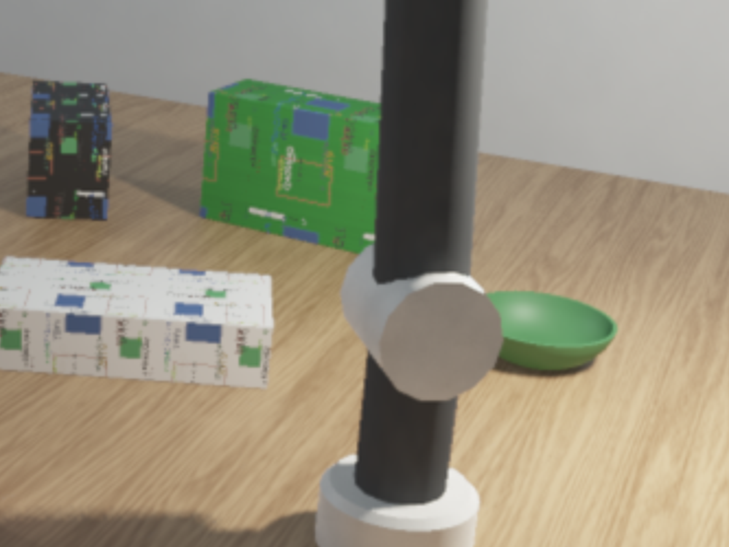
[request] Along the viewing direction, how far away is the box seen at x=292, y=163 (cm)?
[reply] About 118.8 centimetres.
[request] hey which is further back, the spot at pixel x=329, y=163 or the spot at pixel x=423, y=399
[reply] The spot at pixel x=329, y=163.
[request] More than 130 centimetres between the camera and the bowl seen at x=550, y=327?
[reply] No.
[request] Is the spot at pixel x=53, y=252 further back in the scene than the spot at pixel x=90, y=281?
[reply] Yes.
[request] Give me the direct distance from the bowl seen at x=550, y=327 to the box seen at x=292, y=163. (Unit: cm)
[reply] About 24.7 centimetres.
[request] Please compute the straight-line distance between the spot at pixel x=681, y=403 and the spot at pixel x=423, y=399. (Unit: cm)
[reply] About 31.5 centimetres.
